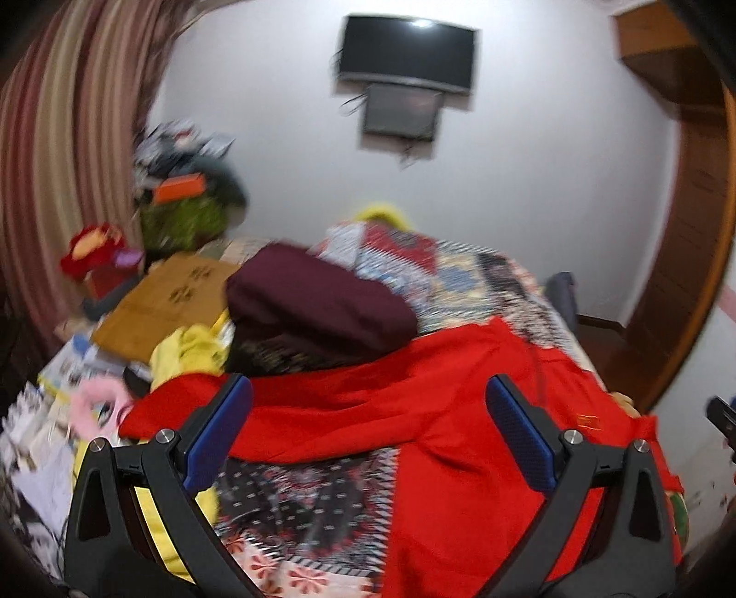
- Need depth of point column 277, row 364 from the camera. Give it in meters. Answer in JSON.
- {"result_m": 0.342}
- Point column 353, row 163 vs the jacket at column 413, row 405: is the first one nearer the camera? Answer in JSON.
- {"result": false}
